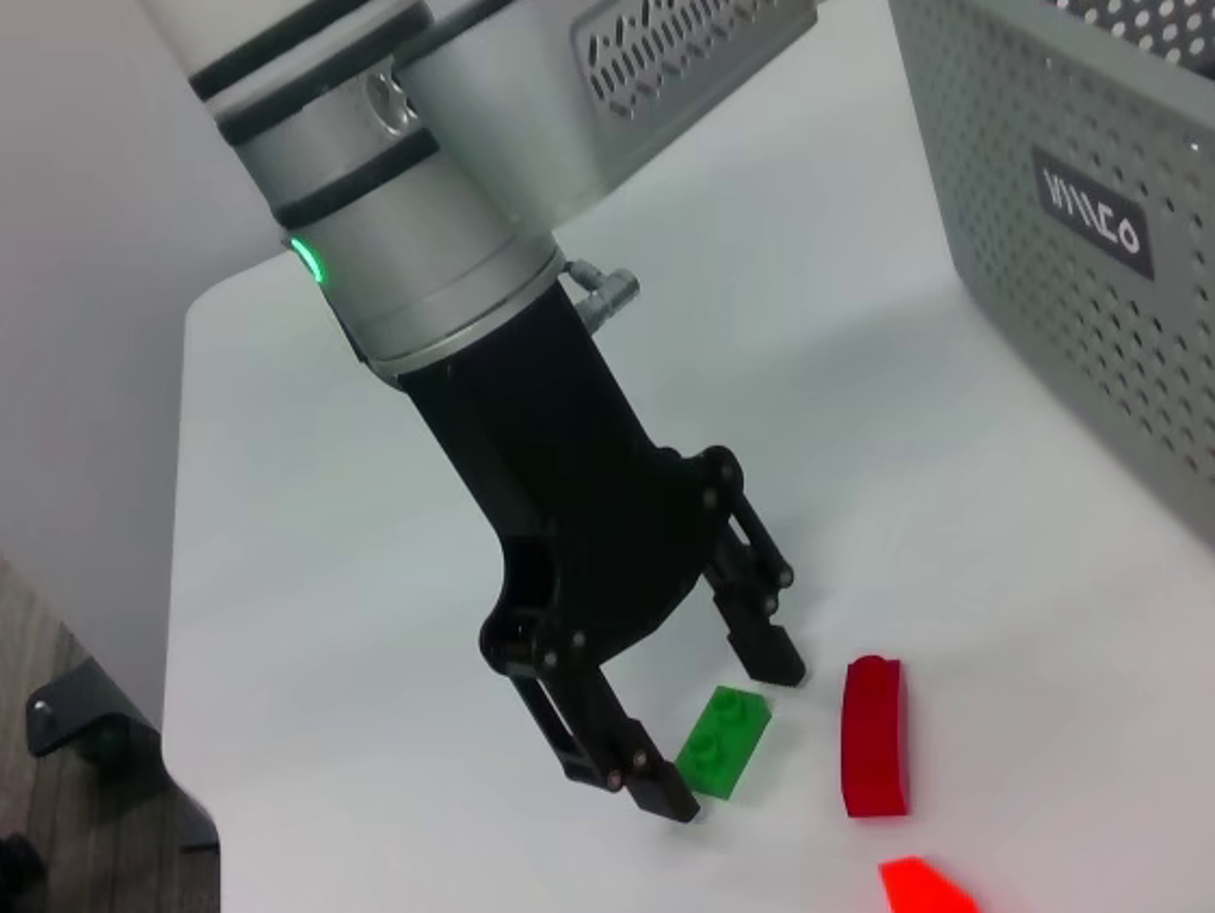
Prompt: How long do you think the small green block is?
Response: 0.034 m

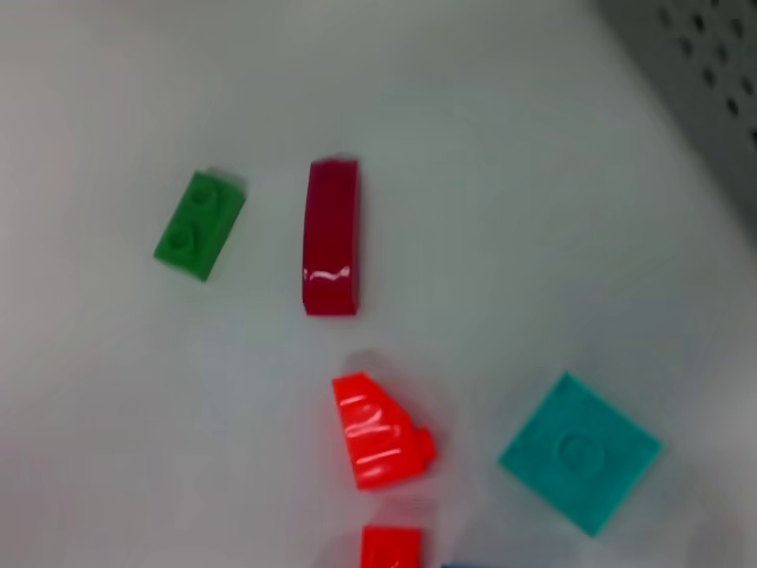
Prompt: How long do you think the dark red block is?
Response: 0.050 m

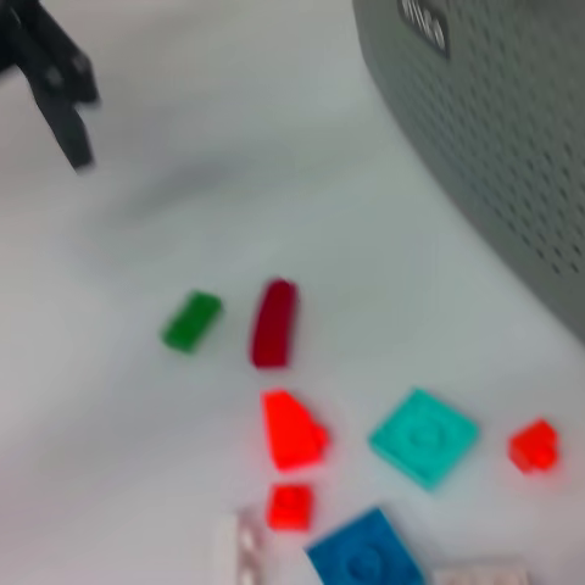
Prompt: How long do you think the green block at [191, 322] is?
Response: 0.033 m

